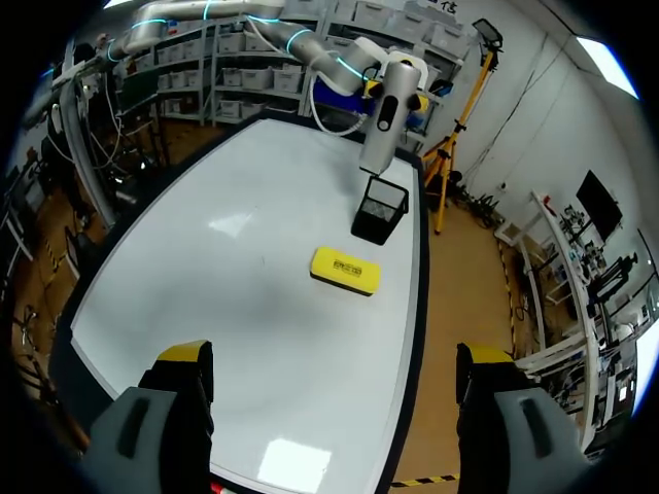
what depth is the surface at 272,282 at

~32.5 cm

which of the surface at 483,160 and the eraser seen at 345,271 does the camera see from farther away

the surface at 483,160

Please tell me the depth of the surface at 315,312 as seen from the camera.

~31.3 cm

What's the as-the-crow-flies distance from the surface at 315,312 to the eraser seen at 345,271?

~7.9 cm

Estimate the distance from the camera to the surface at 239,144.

~53.2 cm

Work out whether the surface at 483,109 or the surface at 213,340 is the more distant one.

the surface at 483,109

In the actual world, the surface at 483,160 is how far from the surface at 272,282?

~267.6 cm

